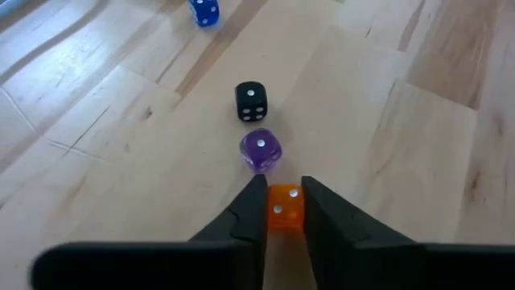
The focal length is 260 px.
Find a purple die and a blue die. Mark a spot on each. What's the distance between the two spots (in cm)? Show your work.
Purple die: pixel (261, 151), depth ≈ 9.9 cm
Blue die: pixel (204, 12), depth ≈ 13.7 cm
Difference in the image plane ≈ 7.8 cm
Depth difference = 13.7 - 9.9 = 3.8 cm
Distance = sqrt(difference in the image plane^2 + depth difference^2) = sqrt(7.8^2 + 3.8^2) = 8.7 cm
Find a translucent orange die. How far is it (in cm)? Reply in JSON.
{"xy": [283, 210], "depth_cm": 9.2}
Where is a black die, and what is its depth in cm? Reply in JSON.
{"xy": [251, 101], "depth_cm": 11.0}
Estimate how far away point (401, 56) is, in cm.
13.5
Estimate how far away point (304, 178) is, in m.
0.103
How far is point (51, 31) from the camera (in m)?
0.134
